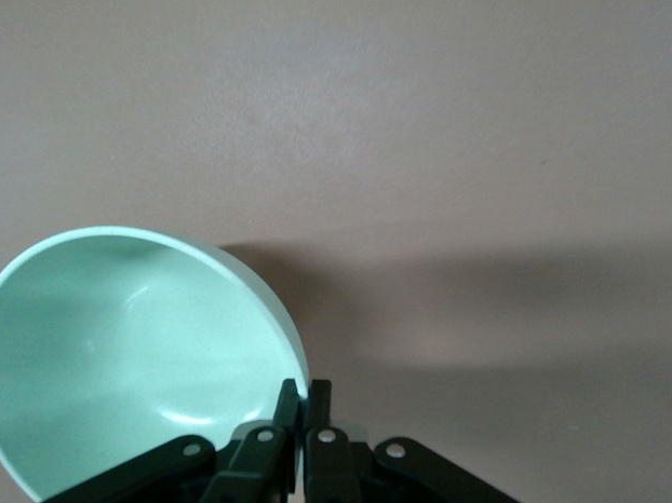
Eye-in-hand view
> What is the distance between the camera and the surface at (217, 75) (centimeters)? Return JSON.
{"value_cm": 20.5}
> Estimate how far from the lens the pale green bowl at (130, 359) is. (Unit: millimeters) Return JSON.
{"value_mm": 191}
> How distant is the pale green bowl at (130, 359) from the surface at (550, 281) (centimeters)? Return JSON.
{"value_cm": 19.6}
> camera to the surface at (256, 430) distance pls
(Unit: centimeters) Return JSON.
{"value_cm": 12.0}
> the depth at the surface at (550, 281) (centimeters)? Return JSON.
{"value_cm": 19.0}
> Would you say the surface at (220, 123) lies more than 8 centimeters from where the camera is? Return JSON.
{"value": true}
